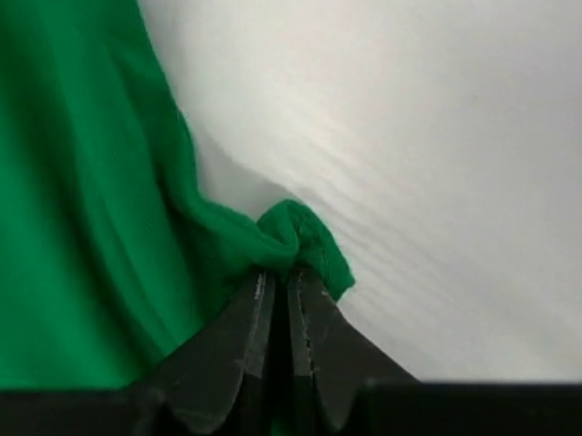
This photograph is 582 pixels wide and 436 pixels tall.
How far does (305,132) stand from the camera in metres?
0.148

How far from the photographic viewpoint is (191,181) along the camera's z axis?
0.144m

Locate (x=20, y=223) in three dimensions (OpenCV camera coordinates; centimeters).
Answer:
(-5.9, 0.1, 14.3)

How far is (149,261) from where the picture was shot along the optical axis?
146mm

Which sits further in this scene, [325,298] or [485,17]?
[485,17]

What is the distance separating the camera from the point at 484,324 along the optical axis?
16.7 centimetres

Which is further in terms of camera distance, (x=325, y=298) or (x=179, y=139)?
(x=179, y=139)

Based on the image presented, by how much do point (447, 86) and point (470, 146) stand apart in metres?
0.016

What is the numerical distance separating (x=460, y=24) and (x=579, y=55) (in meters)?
0.032

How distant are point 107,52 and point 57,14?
0.013m

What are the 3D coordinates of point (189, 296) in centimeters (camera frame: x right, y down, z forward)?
(-2.3, 1.8, 14.9)

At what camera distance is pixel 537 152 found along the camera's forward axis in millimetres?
161

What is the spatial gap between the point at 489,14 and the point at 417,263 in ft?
0.200

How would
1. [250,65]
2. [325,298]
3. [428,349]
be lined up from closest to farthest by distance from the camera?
[325,298] → [250,65] → [428,349]

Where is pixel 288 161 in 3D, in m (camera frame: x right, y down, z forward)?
(-0.001, -0.013, 0.149)

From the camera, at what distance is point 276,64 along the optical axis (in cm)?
14.4

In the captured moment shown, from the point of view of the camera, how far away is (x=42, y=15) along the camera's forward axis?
0.134 meters

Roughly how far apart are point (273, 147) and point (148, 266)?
3.8 centimetres

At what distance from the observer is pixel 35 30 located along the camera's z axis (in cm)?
13.5

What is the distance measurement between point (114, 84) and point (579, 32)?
0.110 m

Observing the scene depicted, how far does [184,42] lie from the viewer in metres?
0.139

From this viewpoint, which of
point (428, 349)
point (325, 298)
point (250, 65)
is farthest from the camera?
point (428, 349)

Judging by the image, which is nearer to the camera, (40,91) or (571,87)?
(40,91)
